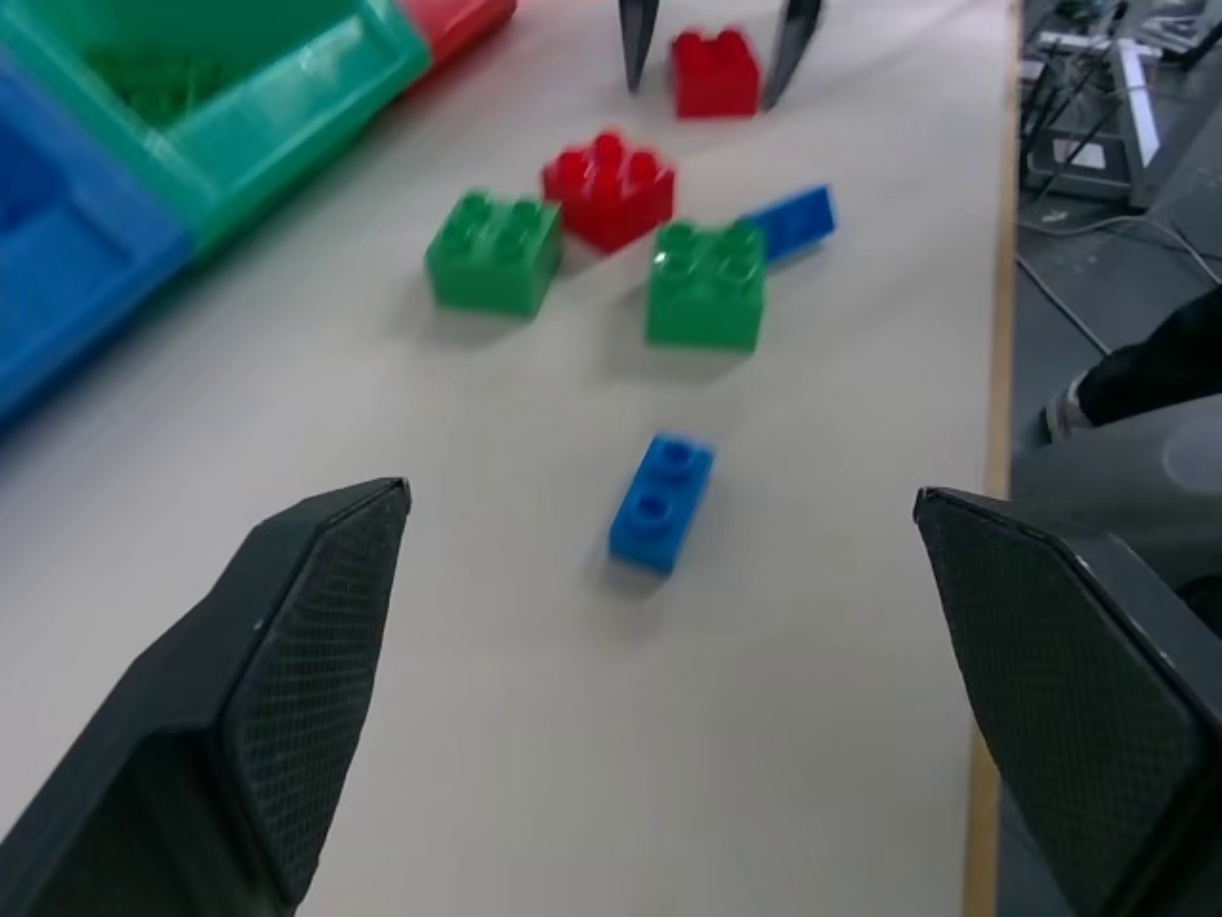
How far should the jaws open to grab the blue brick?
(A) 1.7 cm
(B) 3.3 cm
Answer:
(A) 1.7 cm
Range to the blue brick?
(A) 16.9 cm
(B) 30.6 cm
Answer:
(A) 16.9 cm
